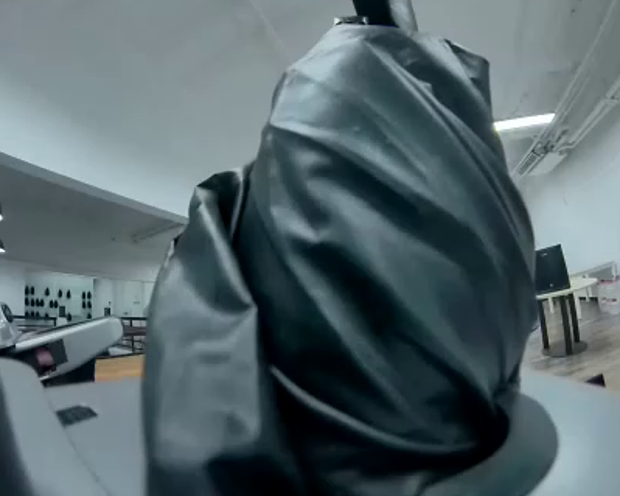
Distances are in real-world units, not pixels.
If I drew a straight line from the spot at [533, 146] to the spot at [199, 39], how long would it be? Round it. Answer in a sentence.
The segment joining the spot at [533, 146] and the spot at [199, 39] has a length of 5.3 m.
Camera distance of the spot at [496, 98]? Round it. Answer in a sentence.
The depth of the spot at [496, 98] is 2.4 m.
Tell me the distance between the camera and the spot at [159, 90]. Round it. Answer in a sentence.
From where the picture was taken, the spot at [159, 90] is about 2.1 m away.
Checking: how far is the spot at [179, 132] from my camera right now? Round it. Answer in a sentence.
Judging by eye, the spot at [179, 132] is 2.6 m from the camera.
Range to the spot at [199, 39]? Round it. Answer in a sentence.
In camera coordinates, the spot at [199, 39] has a depth of 1.8 m.
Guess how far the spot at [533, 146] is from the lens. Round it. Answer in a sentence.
From where the picture was taken, the spot at [533, 146] is about 2.8 m away.
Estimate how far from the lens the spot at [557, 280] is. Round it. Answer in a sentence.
Along the camera's viewing axis, the spot at [557, 280] is 1.7 m out.
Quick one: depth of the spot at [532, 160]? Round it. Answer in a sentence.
The depth of the spot at [532, 160] is 3.1 m.
